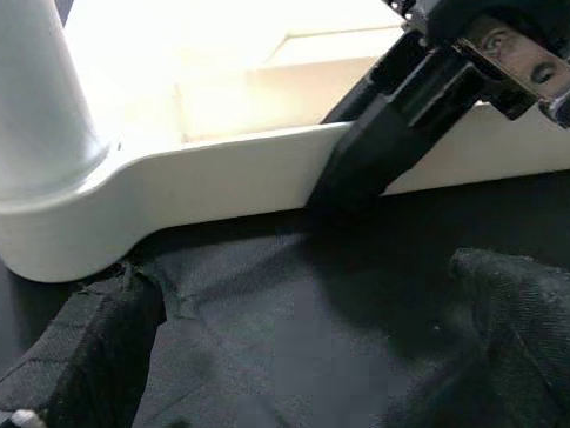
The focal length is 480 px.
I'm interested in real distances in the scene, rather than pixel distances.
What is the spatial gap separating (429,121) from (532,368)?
0.089 m

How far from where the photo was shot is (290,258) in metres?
0.172

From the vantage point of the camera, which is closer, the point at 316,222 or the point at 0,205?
the point at 0,205

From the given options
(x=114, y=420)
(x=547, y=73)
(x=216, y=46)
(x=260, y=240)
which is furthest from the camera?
(x=216, y=46)

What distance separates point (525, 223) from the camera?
18.5cm

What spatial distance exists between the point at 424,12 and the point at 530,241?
0.096 m

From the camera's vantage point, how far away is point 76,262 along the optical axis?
0.154m

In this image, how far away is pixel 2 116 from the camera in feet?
0.412

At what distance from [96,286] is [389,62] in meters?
0.124

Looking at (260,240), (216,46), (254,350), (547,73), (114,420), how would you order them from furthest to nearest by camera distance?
1. (216,46)
2. (260,240)
3. (254,350)
4. (547,73)
5. (114,420)

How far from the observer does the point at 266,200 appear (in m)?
0.179

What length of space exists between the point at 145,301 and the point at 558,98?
4.33 inches

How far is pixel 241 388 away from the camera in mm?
137

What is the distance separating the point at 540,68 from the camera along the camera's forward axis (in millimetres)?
124

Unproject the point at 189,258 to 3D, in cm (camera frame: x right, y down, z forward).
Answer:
(-3.4, 1.6, 17.1)

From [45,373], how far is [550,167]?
0.202 m

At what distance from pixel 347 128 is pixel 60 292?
11.2 cm

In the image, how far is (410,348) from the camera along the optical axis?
0.148 meters

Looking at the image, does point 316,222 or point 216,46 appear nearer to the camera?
point 316,222

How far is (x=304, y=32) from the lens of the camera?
30.7cm

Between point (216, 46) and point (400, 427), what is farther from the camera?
point (216, 46)

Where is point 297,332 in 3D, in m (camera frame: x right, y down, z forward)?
(0.004, 0.037, 0.151)

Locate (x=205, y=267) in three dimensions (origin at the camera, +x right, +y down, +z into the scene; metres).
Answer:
(-0.028, 0.019, 0.168)
